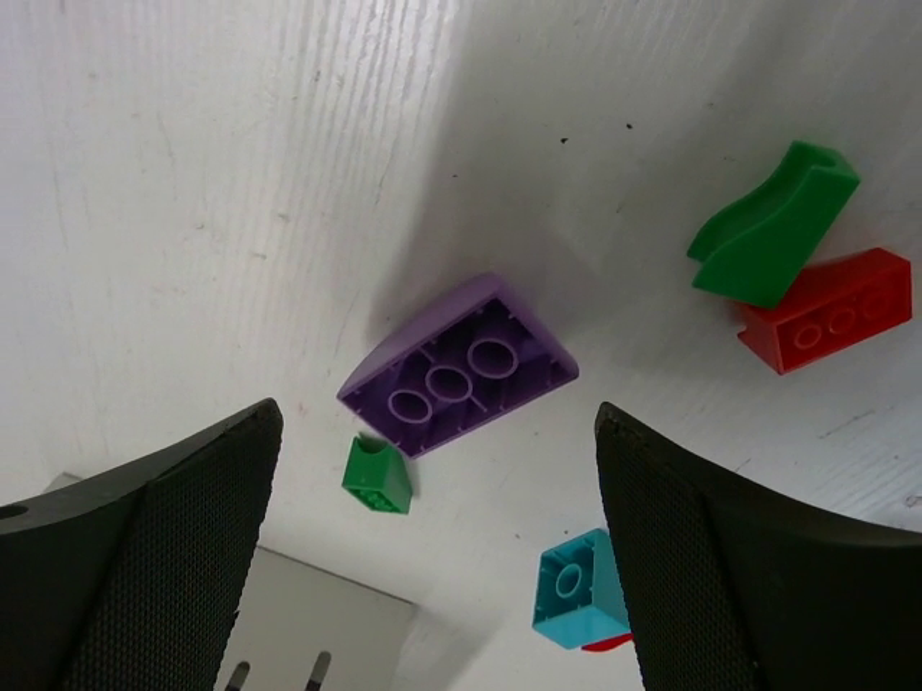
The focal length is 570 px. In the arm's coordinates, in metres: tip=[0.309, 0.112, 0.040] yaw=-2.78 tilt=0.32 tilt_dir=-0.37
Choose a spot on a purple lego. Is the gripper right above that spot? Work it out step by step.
Purple lego: at (476, 356)
Spot straight below the gripper: (446, 394)
Gap right in the image ≈ 0.008 m
Gap up in the image ≈ 0.014 m
Image right, in the arm's axes = (cos(yaw), sin(yaw)) = (cos(-2.78), sin(-2.78)) = (-0.935, -0.354)
Image up, in the arm's axes = (-sin(yaw), cos(yaw)) = (0.354, -0.935)
Move = gap right * image right + gap up * image up = 0.008 * (-0.935, -0.354) + 0.014 * (0.354, -0.935) = (-0.003, -0.016) m
Target = tip + move = (0.309, 0.112) + (-0.003, -0.016) = (0.306, 0.096) m
Length of the move = sqrt((-0.003)^2 + (-0.016)^2) = 0.016 m
Lined up (within 0.02 m)? 0.016 < 0.02, so yes
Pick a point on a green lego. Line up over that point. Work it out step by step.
Green lego: at (754, 248)
Spot straight below the gripper: (446, 394)
Gap right in the image ≈ 0.066 m
Gap up in the image ≈ 0.051 m
Image right, in the arm's axes = (cos(yaw), sin(yaw)) = (cos(-2.78), sin(-2.78)) = (-0.935, -0.354)
Image up, in the arm's axes = (-sin(yaw), cos(yaw)) = (0.354, -0.935)
Move = gap right * image right + gap up * image up = 0.066 * (-0.935, -0.354) + 0.051 * (0.354, -0.935) = (-0.044, -0.071) m
Target = tip + move = (0.309, 0.112) + (-0.044, -0.071) = (0.265, 0.041) m
Length of the move = sqrt((-0.044)^2 + (-0.071)^2) = 0.084 m
Lined up to begin with (within 0.02 m)? 0.084 >= 0.02, so no
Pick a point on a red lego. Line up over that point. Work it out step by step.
Red lego: at (840, 303)
Spot straight below the gripper: (446, 394)
Gap right in the image ≈ 0.089 m
Gap up in the image ≈ 0.038 m
Image right, in the arm's axes = (cos(yaw), sin(yaw)) = (cos(-2.78), sin(-2.78)) = (-0.935, -0.354)
Image up, in the arm's axes = (-sin(yaw), cos(yaw)) = (0.354, -0.935)
Move = gap right * image right + gap up * image up = 0.089 * (-0.935, -0.354) + 0.038 * (0.354, -0.935) = (-0.070, -0.067) m
Target = tip + move = (0.309, 0.112) + (-0.070, -0.067) = (0.239, 0.045) m
Length of the move = sqrt((-0.070)^2 + (-0.067)^2) = 0.097 m
Lined up to begin with (within 0.02 m)? 0.097 >= 0.02, so no
